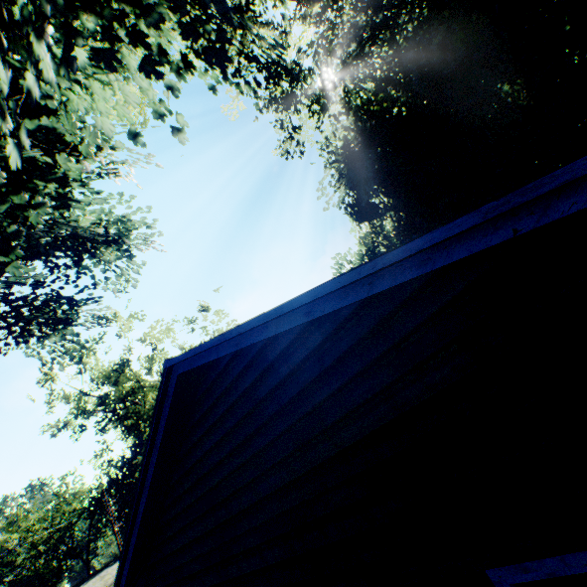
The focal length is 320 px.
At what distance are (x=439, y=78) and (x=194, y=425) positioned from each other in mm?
14159

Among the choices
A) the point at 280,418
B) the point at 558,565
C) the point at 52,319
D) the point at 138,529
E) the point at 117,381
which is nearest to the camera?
the point at 558,565

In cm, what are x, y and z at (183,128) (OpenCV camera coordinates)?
(-227, -340, 653)

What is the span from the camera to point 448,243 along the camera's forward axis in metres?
1.83

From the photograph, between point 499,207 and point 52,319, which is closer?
point 499,207

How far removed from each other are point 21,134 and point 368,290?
16.4 feet

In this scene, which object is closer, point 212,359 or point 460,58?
point 212,359

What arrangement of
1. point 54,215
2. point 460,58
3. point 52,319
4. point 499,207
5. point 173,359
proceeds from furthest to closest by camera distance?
point 52,319, point 54,215, point 460,58, point 173,359, point 499,207

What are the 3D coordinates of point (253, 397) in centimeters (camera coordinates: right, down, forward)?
(-49, 131, 403)

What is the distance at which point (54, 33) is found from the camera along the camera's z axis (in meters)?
4.71

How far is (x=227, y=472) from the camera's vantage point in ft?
15.0

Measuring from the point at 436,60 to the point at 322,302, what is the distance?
571 inches

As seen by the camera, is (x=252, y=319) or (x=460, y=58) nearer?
(x=252, y=319)

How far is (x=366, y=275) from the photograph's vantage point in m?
2.14

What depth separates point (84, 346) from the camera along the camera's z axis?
65.3 ft

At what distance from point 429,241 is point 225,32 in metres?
4.91

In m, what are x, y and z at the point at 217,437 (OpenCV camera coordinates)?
(-1.10, 2.09, 4.68)

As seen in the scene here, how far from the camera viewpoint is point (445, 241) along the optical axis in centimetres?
184

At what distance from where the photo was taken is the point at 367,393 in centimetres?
290

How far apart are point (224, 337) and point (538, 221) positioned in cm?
271

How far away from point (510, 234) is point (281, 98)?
743cm

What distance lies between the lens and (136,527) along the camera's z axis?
5.71 meters

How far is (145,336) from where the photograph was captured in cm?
2206
